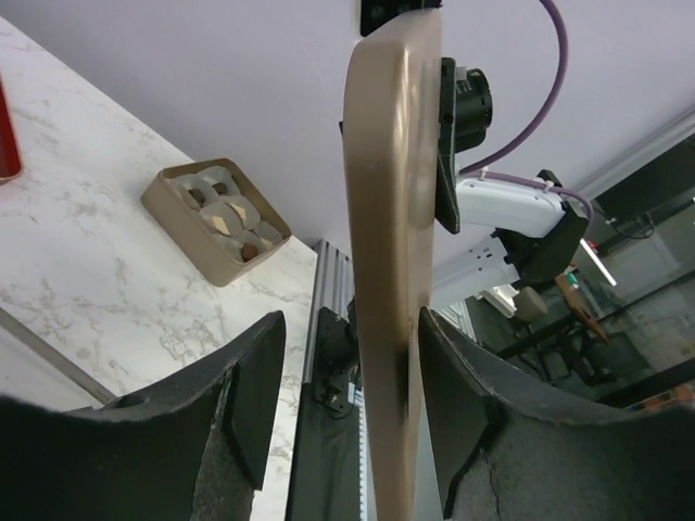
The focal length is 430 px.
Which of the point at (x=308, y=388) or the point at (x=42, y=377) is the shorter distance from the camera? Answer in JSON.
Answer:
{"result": "point at (x=42, y=377)"}
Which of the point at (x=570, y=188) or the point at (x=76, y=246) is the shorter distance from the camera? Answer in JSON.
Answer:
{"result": "point at (x=76, y=246)"}
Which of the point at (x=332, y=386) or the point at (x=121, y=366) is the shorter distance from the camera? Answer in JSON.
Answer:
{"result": "point at (x=121, y=366)"}
